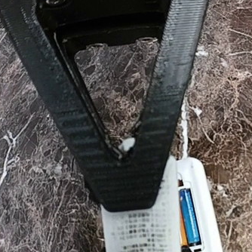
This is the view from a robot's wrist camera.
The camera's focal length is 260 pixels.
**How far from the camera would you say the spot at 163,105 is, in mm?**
66 mm

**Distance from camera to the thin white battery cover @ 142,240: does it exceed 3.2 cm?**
Yep

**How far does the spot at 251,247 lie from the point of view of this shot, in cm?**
17.1 cm

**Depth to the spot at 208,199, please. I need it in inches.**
7.4 in

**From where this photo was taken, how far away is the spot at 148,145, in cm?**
6.9 cm

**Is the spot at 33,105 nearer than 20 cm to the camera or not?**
Nope

